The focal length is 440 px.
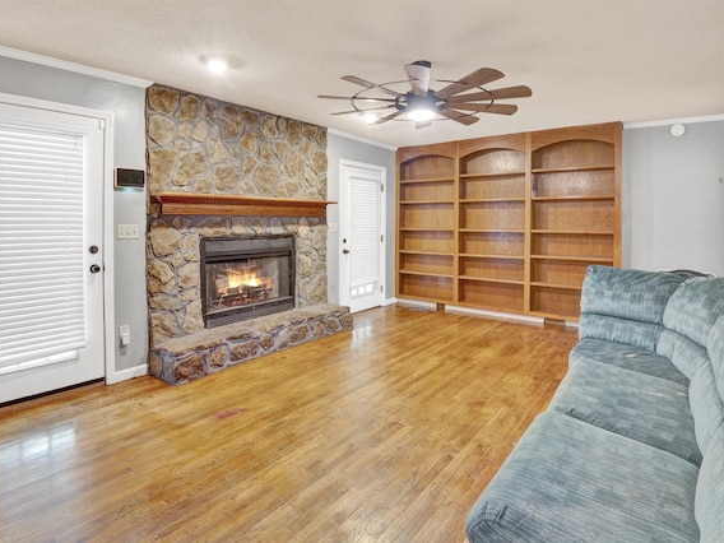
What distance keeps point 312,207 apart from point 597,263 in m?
3.45

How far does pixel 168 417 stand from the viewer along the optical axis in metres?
2.94

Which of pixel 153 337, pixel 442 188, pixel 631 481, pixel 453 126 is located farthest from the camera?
pixel 442 188

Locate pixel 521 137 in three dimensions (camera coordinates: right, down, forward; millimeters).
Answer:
(2026, -1699, 5480)

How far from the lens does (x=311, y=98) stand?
13.4 ft

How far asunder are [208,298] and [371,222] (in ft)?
9.16

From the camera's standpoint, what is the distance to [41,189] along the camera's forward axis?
317cm

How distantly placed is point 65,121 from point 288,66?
165cm

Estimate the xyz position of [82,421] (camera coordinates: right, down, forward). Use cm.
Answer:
(-179, 96, 290)

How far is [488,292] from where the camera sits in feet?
20.4

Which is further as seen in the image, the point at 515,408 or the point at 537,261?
the point at 537,261

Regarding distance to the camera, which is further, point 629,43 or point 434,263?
point 434,263

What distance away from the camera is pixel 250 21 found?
2538 mm

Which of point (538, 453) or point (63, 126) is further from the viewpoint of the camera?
point (63, 126)

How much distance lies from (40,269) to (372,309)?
4.10m

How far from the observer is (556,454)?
1.46 m

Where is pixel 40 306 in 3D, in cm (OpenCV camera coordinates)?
(-228, 25, 322)

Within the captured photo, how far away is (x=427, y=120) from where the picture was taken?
353 centimetres

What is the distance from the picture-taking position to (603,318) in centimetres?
287

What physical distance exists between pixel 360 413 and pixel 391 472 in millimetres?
720

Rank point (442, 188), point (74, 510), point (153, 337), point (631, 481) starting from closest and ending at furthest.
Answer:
point (631, 481)
point (74, 510)
point (153, 337)
point (442, 188)

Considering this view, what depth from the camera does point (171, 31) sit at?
269 cm

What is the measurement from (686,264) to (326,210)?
418 centimetres
